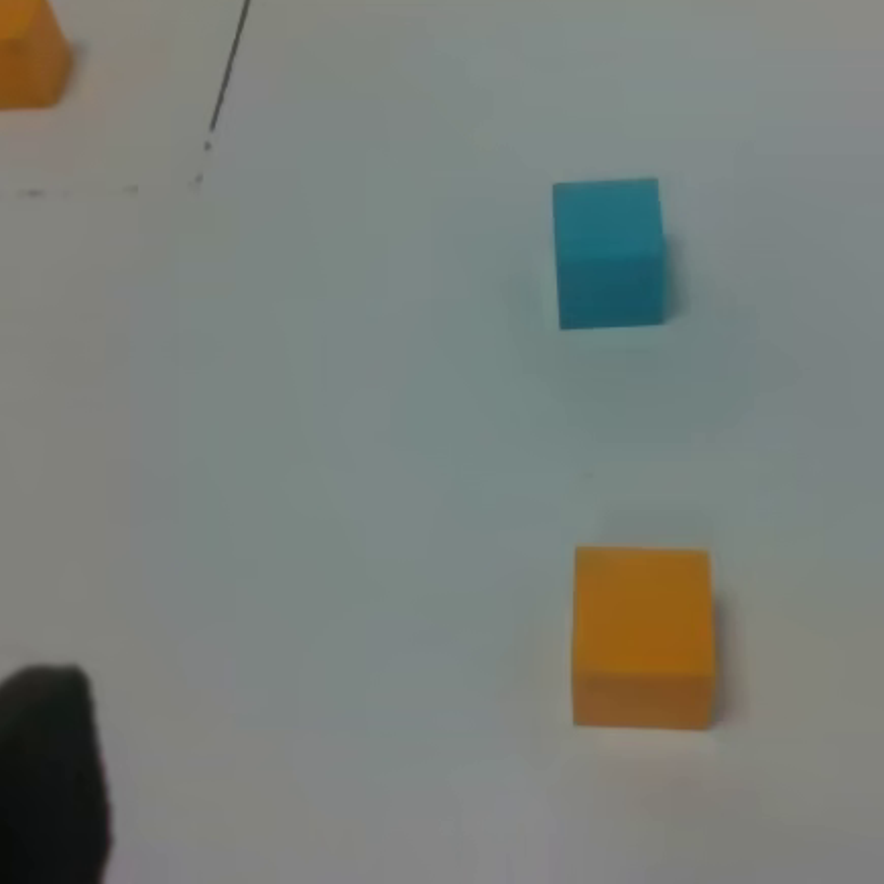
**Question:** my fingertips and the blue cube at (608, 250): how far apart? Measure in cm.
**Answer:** 34 cm

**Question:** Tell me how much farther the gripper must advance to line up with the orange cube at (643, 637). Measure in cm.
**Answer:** 19 cm

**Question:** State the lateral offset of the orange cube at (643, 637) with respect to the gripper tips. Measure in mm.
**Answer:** 43 mm to the right

